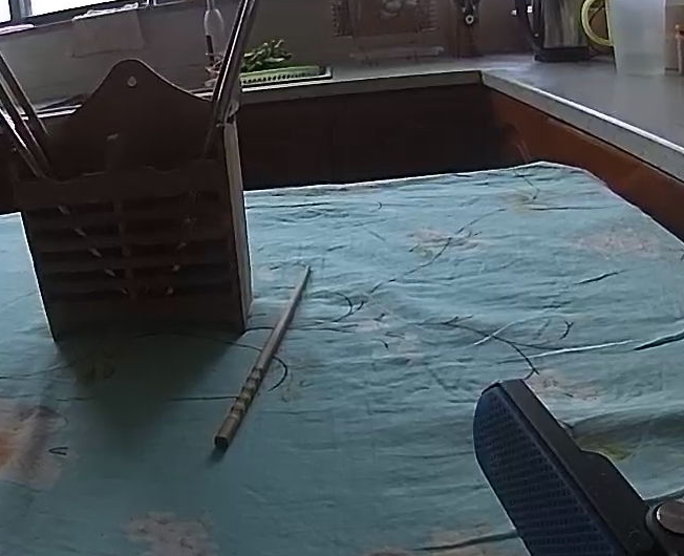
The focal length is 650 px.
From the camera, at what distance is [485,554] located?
0.235 m

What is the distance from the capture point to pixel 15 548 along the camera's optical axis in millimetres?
237

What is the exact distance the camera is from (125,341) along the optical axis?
1.373 ft

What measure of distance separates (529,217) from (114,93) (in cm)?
38.5

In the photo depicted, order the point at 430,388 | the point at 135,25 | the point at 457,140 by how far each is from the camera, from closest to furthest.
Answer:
1. the point at 430,388
2. the point at 457,140
3. the point at 135,25

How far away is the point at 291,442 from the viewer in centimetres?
31.6

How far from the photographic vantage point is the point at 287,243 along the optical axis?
0.581 m

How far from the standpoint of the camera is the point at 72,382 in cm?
37.2

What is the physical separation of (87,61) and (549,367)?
75.56 inches

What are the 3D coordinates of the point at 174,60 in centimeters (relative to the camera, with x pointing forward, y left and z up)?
(186.9, 50.6, 67.2)

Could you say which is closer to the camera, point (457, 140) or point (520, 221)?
point (520, 221)

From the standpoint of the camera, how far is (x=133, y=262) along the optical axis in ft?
1.350

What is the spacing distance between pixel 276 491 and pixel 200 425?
6.9cm

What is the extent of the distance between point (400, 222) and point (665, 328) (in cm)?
29.2

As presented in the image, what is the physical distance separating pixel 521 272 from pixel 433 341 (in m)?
0.122

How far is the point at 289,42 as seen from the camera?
185.1 centimetres

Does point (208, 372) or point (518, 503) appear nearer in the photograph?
point (518, 503)

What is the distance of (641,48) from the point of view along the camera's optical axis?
110.9 cm

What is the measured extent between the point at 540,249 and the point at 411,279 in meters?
0.118

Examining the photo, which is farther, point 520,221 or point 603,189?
point 603,189

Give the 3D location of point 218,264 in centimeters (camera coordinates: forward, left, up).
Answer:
(41.7, 8.0, 0.8)

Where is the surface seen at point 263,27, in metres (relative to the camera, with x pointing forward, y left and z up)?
(1.836, 0.219, 0.751)

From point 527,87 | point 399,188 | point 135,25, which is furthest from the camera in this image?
point 135,25
